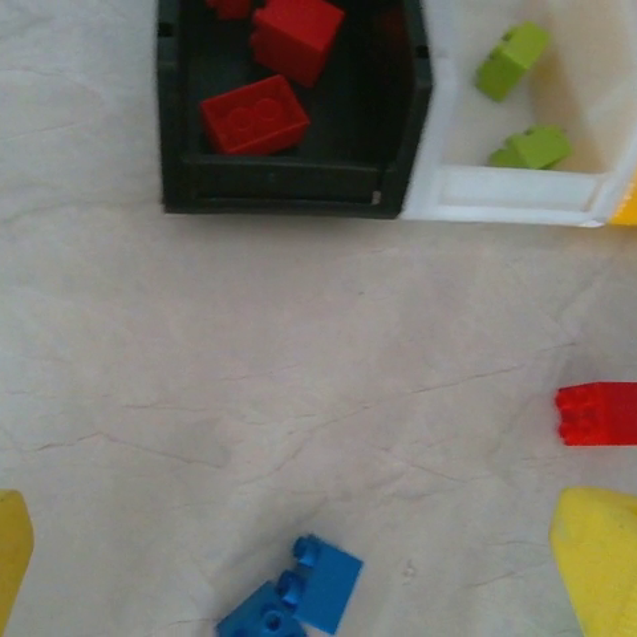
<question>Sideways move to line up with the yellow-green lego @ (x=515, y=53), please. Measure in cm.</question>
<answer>right by 13.4 centimeters</answer>
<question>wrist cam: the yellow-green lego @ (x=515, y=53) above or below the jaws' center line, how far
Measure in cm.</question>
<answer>up by 8.0 centimeters</answer>
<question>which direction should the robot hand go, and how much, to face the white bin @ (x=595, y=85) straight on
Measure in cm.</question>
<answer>right by 16.9 centimeters and up by 6.4 centimeters</answer>
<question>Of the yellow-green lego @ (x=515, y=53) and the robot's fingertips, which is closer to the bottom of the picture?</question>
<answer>the robot's fingertips</answer>
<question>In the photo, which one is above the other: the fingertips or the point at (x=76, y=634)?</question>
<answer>the fingertips</answer>
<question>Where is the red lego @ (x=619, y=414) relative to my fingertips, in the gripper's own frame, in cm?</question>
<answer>right by 16.6 centimeters, down by 8.3 centimeters and forward by 14.2 centimeters</answer>
